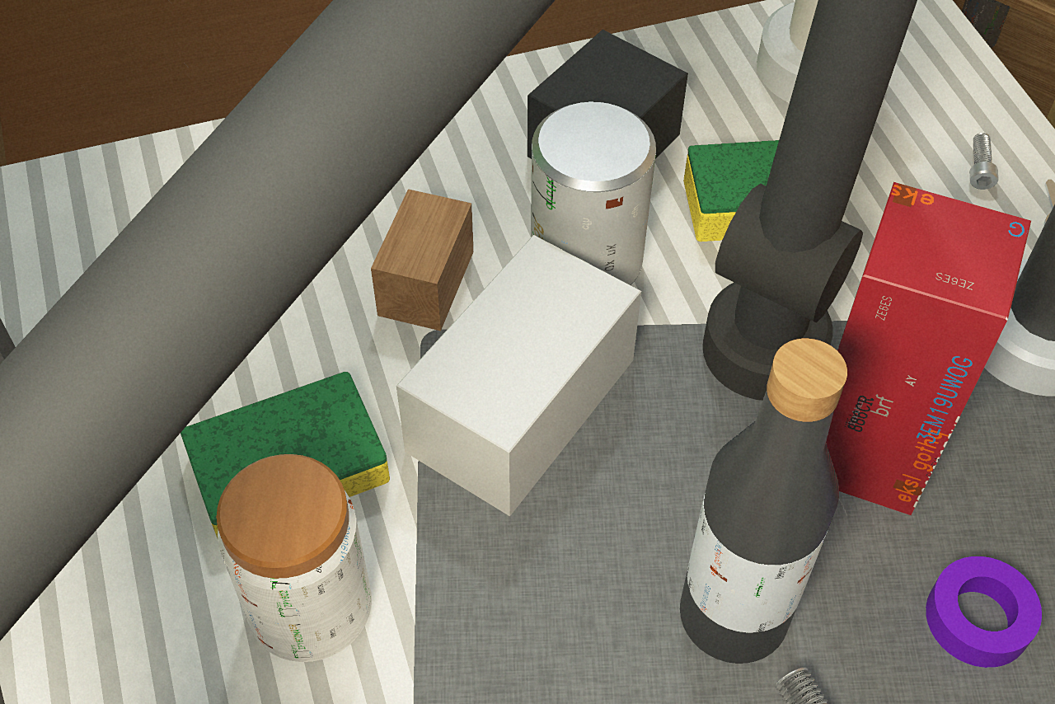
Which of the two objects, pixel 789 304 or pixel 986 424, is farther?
pixel 986 424

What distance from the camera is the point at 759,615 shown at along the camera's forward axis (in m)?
0.66

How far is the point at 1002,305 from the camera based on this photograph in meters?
0.61

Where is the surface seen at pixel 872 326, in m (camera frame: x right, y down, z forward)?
(0.169, -0.013, 0.646)

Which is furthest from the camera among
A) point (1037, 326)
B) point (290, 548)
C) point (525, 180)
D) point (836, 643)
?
point (525, 180)

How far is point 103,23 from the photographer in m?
2.26

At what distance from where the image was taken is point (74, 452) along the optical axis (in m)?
0.31

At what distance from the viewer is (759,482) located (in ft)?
1.90

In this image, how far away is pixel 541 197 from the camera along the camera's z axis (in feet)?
2.59

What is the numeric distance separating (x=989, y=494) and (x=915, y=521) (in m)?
0.05

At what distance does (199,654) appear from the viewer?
27.78 inches

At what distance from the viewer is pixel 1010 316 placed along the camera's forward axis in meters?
0.80

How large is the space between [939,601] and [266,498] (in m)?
0.36

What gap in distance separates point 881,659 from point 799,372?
246 millimetres

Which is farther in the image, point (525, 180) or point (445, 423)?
point (525, 180)

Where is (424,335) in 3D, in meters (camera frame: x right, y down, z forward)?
(-0.065, -0.010, 0.832)

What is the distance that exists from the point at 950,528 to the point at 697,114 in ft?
1.17
